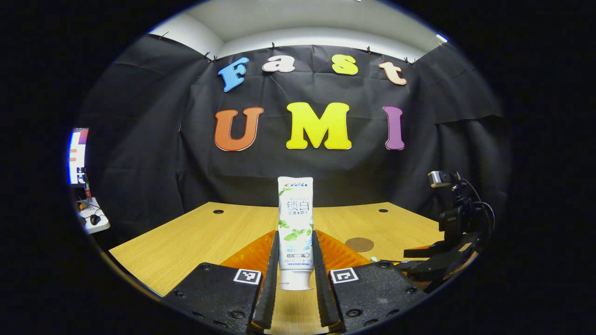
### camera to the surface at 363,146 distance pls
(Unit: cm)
Around 71.3cm.

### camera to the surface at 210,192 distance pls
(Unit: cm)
Around 76.0cm.

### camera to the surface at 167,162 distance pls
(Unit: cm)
Around 61.3cm.

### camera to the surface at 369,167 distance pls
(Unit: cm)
Around 72.3cm.

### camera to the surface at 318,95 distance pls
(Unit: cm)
Around 73.0cm.

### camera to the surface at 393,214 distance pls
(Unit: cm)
Around 56.6cm.

